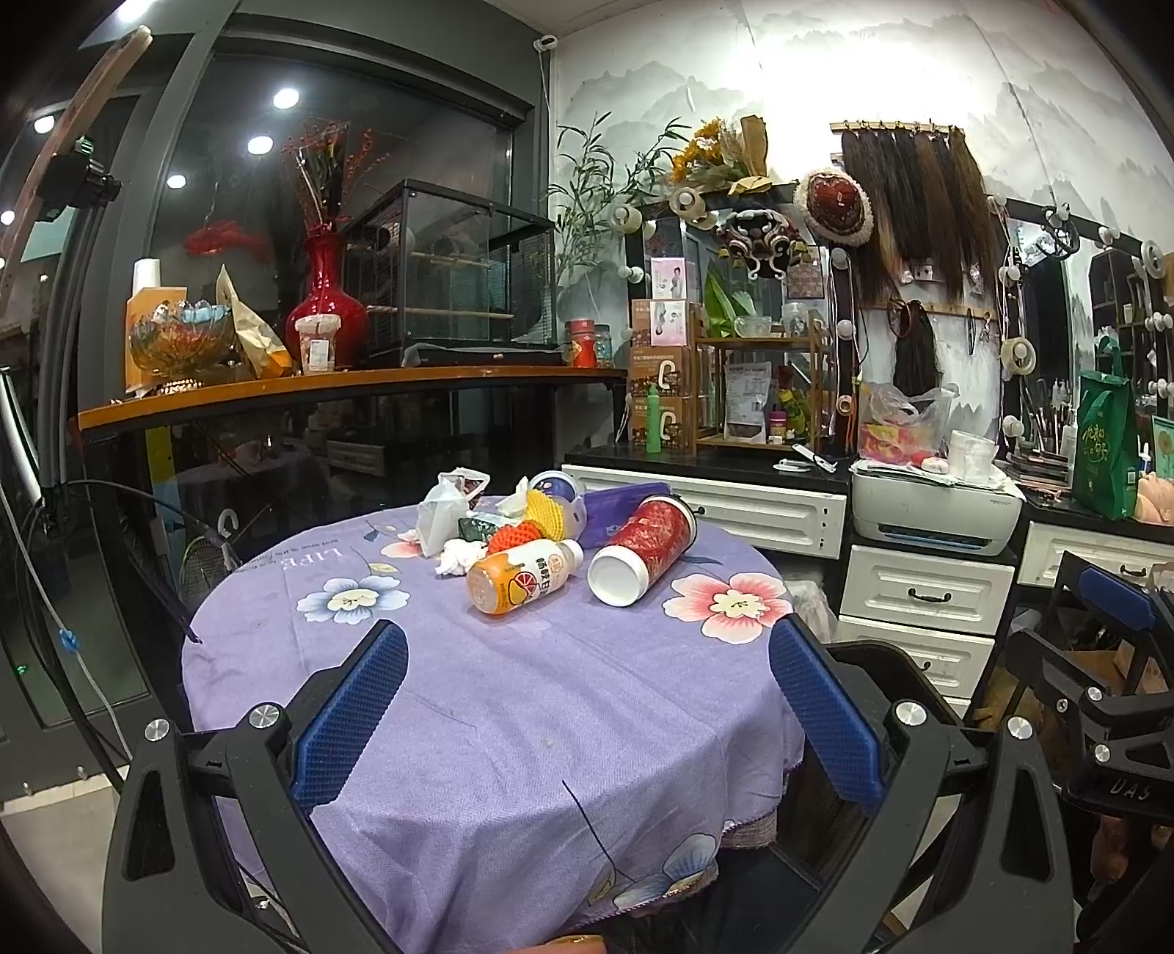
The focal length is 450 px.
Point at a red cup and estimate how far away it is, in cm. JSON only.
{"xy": [646, 547], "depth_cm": 47.4}
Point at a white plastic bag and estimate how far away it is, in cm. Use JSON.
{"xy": [445, 507], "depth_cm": 59.7}
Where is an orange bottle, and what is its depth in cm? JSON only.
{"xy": [525, 577], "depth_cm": 44.5}
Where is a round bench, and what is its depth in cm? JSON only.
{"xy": [514, 698], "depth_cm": 31.5}
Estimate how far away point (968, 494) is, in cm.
66.1
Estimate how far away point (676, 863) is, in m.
0.243
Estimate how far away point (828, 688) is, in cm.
7.1
